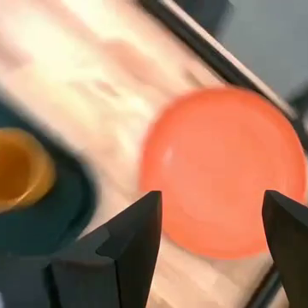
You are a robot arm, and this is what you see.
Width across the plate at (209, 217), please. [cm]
Probably around 26.4cm.
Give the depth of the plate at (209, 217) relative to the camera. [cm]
Maybe 41.7cm.
